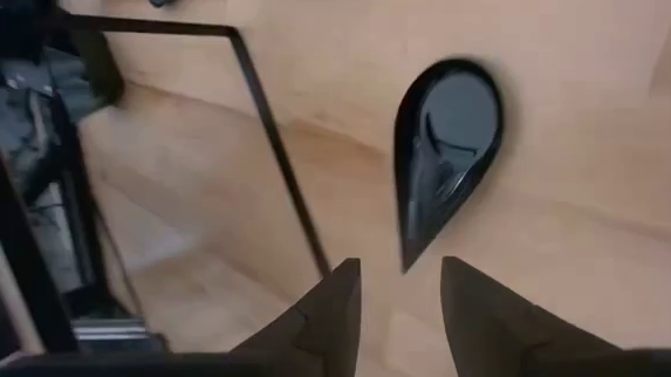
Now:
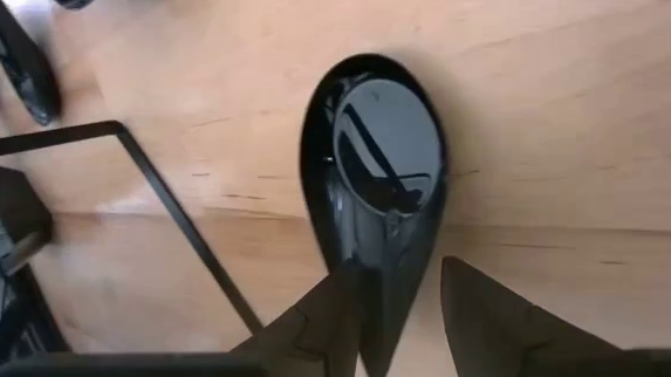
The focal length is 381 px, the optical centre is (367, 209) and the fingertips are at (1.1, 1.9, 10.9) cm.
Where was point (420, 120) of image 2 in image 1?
[492, 111]
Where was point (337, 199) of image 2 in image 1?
[416, 152]
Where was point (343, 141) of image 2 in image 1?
[428, 115]
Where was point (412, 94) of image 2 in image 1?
[492, 93]
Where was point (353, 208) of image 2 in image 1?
[423, 161]
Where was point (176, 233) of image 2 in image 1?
[258, 131]
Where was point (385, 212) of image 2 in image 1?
[443, 166]
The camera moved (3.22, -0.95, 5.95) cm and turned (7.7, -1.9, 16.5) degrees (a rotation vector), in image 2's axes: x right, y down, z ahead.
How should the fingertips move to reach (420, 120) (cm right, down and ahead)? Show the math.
Match in image 1: (492, 111)
Lens distortion: small
Corrected for the turn = (492, 111) rotated by (-7.7, 1.9, -16.5) degrees = (477, 130)
Disparity in x = 477 − 420 = 57 px
Pixels from centre = 477 − 367 = 110 px
Depth = (focal length × move right − pixels from centre × move ahead) ÷ disparity = (381 × 3.22 − 110 × 5.95) ÷ 57 = (1226.82 − 654.5) ÷ 57 = 572.32 ÷ 57 = 10.0 cm
Right of the camera = (x − centre x) × depth ÷ focal length = (420 − 367) × 10.0 ÷ 381 = 1.4 cm
Down from the camera = (y − centre y) × depth ÷ focal length = (120 − 209) × 10.0 ÷ 381 = -2.3 cm
From the fingertips = (right, down, depth) − fingertips = (1.4, -2.3, 10.0) − (1.1, 1.9, 10.9) = (0.3, -4.2, -0.9) cm
Is that point where the fingertips would close? no
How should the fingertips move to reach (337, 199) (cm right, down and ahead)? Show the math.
Match in image 1: (416, 152)
Lens distortion: small
Corrected for the turn = (416, 152) rotated by (-7.7, 1.9, -16.5) degrees = (417, 190)
Disparity in x = 417 − 337 = 80 px
Pixels from centre = 417 − 367 = 50 px
Depth = (focal length × move right − pixels from centre × move ahead) ÷ disparity = (381 × 3.22 − 50 × 5.95) ÷ 80 = (1226.82 − 297.5) ÷ 80 = 929.32 ÷ 80 = 11.6 cm
Right of the camera = (x − centre x) × depth ÷ focal length = (337 − 367) × 11.6 ÷ 381 = -0.9 cm
Down from the camera = (y − centre y) × depth ÷ focal length = (199 − 209) × 11.6 ÷ 381 = -0.3 cm
From the fingertips = (right, down, depth) − fingertips = (-0.9, -0.3, 11.6) − (1.1, 1.9, 10.9) = (-2.0, -2.2, 0.7) cm
Is that point where the fingertips would close? maybe
